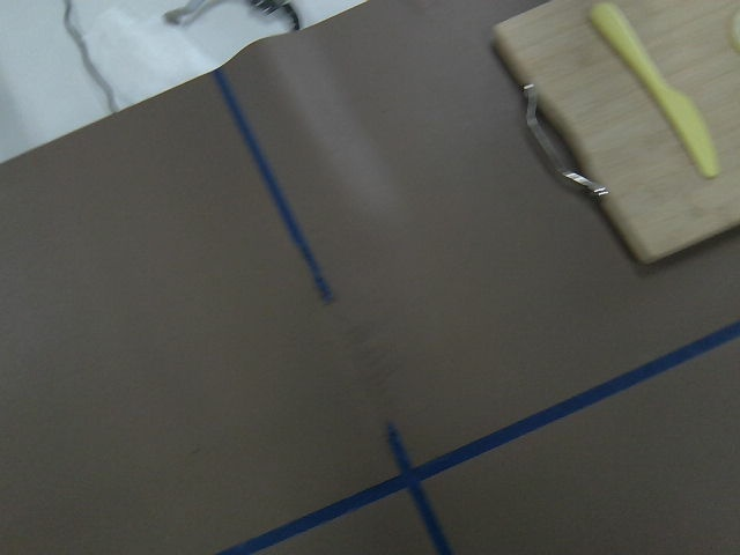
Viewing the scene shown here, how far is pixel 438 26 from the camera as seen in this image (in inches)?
18.85

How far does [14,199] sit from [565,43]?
498 mm

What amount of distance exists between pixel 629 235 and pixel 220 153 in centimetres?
34.1

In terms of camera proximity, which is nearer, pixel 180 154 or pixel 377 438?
pixel 377 438

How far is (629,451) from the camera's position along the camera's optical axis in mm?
376

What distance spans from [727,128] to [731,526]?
290 millimetres

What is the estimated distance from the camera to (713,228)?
0.398 m

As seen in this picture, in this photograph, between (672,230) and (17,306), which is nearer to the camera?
(672,230)

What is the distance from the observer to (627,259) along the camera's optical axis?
1.339 ft

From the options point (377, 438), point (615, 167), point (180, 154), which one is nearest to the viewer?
point (377, 438)

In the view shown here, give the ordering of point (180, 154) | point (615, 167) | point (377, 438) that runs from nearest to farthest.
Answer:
1. point (377, 438)
2. point (615, 167)
3. point (180, 154)

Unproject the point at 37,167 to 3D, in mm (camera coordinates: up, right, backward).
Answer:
(102, -299, -482)

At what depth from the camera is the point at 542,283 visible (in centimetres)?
41.0

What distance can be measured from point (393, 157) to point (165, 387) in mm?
260

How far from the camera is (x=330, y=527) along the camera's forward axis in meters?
0.383

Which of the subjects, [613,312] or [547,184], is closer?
[613,312]

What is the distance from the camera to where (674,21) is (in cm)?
44.6

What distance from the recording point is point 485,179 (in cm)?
43.6

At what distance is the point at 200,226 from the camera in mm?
451

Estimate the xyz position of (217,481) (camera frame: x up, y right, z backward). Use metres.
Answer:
(-0.149, -0.113, -0.399)

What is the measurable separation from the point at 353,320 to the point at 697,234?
0.871ft

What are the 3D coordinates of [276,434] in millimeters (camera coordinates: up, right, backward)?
(-115, -70, -403)

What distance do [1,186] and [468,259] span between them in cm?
41.8
